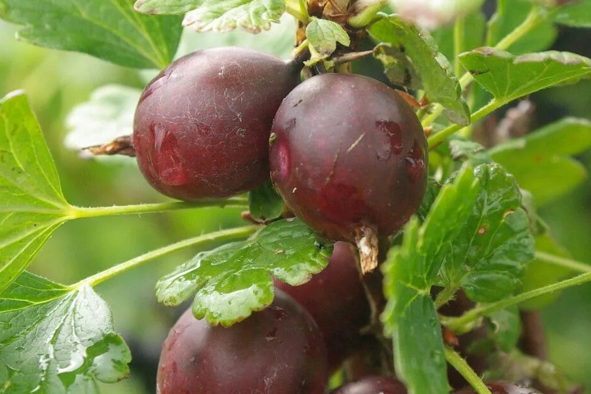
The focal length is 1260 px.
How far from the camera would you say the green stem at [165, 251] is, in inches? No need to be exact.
Approx. 5 inches.
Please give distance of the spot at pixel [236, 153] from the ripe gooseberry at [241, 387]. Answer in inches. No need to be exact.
Approx. 1 inch.
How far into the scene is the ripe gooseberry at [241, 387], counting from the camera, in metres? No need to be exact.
Approx. 0.13 metres.
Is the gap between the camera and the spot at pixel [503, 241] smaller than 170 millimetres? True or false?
True.
